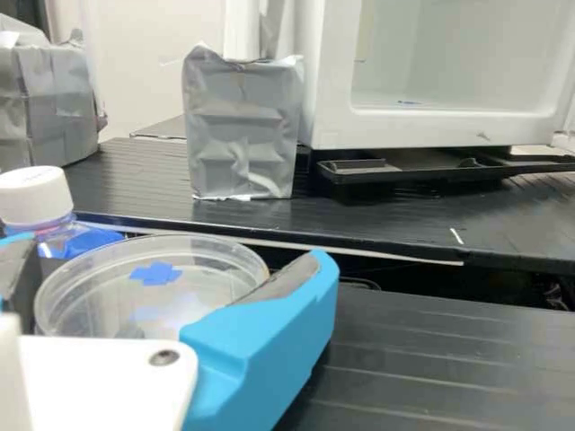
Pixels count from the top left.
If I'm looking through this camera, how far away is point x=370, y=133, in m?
Estimated at 0.368 meters.
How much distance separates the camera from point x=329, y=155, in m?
0.383 meters.
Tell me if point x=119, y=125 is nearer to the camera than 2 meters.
Yes
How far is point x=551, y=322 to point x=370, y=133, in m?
Estimated: 0.223 meters.
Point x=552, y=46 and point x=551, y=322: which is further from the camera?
Point x=552, y=46 is further.
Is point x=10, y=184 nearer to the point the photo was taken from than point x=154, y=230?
Yes
